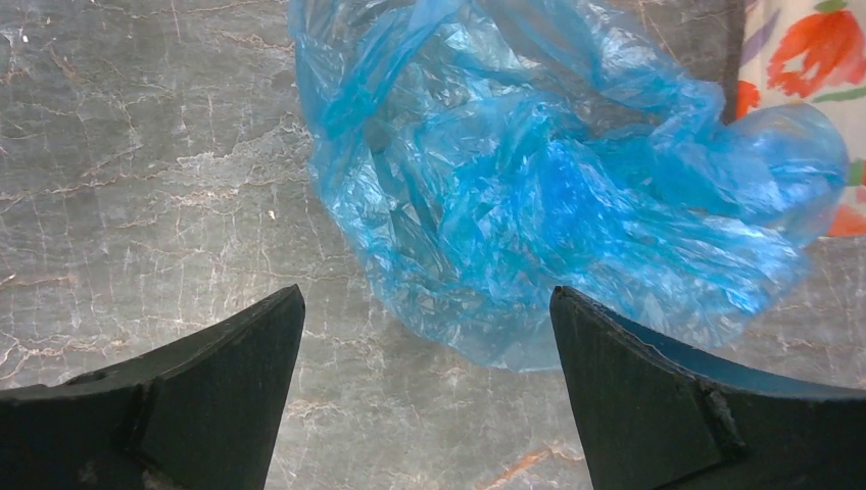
> Estimate depth: the bag located at (806, 61).
A: 8.9cm B: 18.9cm C: 40.1cm
B
> How far do I shift left or right to line up with the bag located at (806, 61)?
A: left by 16.4cm B: right by 16.4cm
B
